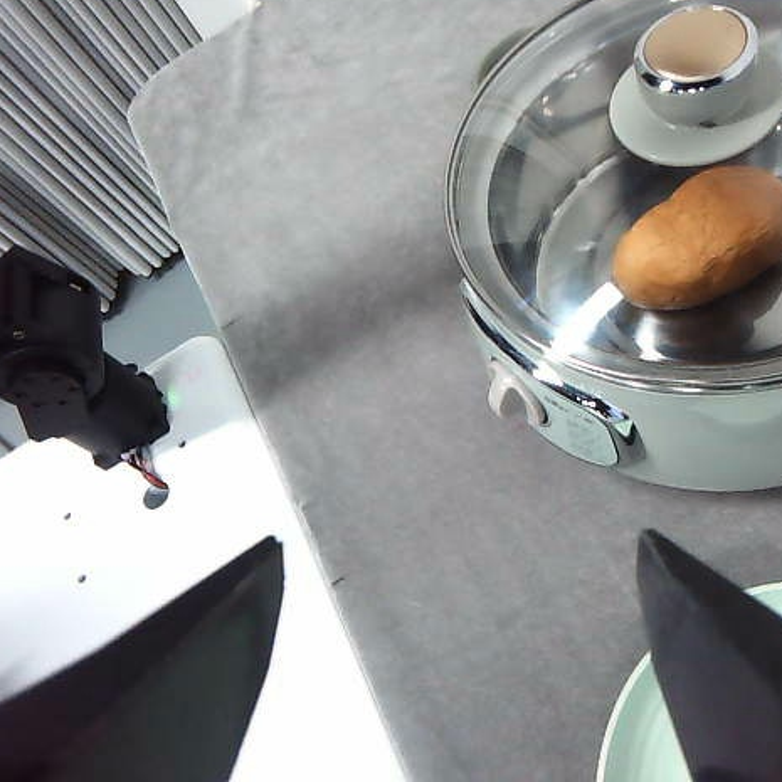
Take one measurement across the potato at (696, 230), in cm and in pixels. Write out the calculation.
Actual span ≈ 5.7 cm
Endpoints: (671, 195), (738, 288)
Apparent span = √((738 - 671)² + (288 - 195)²) = 115 px
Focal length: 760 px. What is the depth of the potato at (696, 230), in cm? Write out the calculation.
Depth = focal length × actual span / apparent span = 760 × 5.7 / 115 = 37.7 cm
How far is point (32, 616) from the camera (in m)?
0.500
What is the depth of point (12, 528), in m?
0.537
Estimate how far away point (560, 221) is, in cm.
45.4
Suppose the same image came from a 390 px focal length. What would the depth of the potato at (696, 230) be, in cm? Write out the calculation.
Depth = focal length × actual span / apparent span = 390 × 5.7 / 115 = 19.3 cm
